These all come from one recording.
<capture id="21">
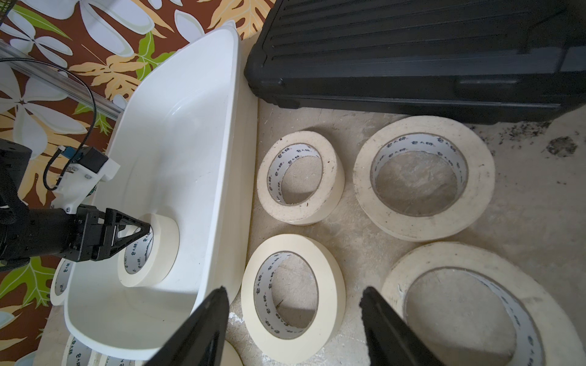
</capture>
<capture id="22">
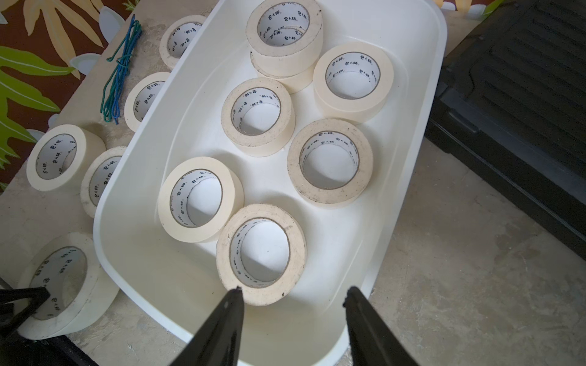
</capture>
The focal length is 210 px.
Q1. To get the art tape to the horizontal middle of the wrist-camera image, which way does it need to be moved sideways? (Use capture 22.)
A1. Right.

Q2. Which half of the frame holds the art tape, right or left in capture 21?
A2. Right.

